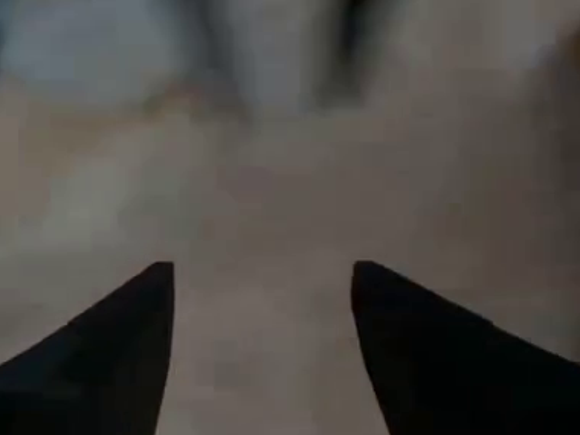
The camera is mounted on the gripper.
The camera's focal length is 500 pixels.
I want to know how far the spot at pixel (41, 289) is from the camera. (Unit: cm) 28.4cm
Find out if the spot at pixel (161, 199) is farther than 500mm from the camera no
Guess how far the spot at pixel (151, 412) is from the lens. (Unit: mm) 83mm
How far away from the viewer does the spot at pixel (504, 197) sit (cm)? 34.7cm
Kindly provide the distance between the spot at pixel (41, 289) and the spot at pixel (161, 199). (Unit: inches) 3.6in
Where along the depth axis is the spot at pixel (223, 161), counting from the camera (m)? 0.327m
